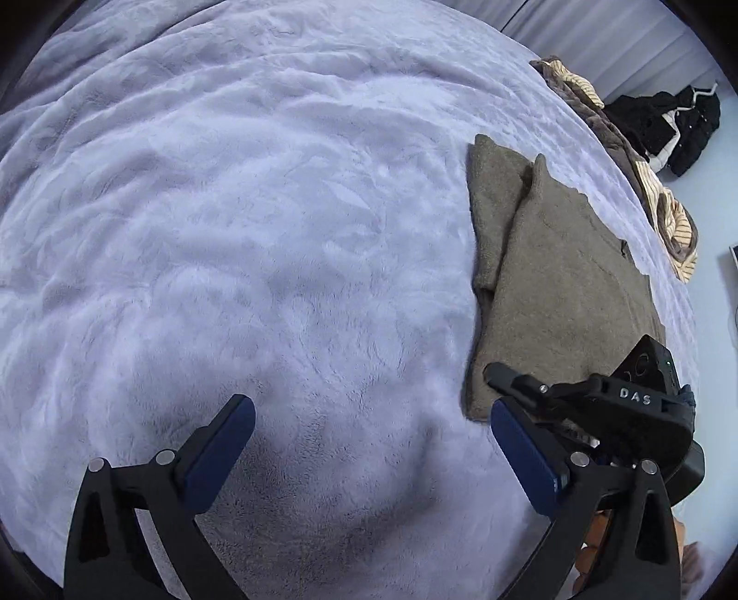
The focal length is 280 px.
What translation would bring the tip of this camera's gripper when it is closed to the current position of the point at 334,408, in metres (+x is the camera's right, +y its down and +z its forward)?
(-0.018, 0.013, 0.009)

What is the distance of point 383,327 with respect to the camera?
0.163 metres

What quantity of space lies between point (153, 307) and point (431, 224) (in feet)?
0.626

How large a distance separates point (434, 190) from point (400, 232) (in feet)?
0.194

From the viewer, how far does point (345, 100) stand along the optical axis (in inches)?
8.35

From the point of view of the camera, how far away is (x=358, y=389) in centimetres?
14.7

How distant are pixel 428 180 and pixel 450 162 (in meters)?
0.042

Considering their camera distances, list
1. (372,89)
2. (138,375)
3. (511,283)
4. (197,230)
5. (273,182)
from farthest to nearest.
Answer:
(372,89), (511,283), (273,182), (197,230), (138,375)

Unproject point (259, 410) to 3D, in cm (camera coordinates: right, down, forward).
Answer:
(-5.4, 4.7, 12.7)

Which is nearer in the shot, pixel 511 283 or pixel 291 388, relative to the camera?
pixel 291 388

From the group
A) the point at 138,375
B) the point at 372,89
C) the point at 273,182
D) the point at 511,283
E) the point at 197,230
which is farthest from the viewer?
the point at 372,89

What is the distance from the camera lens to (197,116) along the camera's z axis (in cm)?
16.1

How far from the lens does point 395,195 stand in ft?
0.645

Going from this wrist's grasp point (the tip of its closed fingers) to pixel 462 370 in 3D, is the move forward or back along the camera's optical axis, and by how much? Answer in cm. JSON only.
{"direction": "forward", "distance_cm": 4.3}

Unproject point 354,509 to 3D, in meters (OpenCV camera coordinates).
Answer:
(-0.008, 0.101, 0.123)

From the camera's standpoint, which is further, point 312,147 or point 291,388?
point 312,147

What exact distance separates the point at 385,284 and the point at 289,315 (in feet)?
0.199

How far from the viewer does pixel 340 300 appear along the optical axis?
0.524 feet

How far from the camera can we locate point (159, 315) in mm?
123

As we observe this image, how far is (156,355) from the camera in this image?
0.116 m

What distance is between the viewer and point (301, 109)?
19.5 centimetres

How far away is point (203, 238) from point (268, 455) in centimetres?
12.5

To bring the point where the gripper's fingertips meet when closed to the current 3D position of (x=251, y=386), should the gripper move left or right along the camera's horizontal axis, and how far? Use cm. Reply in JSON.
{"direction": "left", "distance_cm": 5.9}

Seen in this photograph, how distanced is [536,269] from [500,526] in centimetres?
20.7

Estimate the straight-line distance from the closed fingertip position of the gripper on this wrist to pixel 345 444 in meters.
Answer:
0.034

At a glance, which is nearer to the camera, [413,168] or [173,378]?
[173,378]

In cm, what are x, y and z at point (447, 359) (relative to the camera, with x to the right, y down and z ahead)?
(4.8, 2.8, 17.2)
